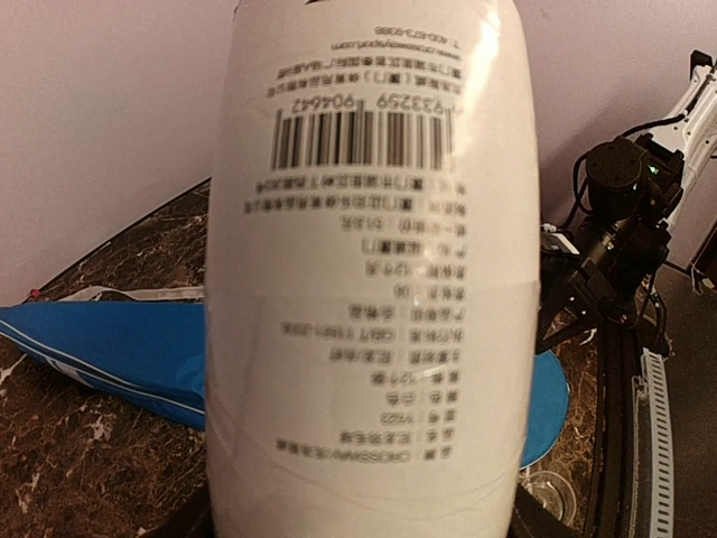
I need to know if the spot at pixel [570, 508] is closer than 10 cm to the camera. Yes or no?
yes
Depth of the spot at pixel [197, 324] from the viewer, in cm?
roughly 38.1 cm
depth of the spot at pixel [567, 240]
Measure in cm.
roughly 36.9 cm
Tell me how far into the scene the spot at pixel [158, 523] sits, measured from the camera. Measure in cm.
roughly 7.7 cm
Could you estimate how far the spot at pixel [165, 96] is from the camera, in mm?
roughly 544 mm
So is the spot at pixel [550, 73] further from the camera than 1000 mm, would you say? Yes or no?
no
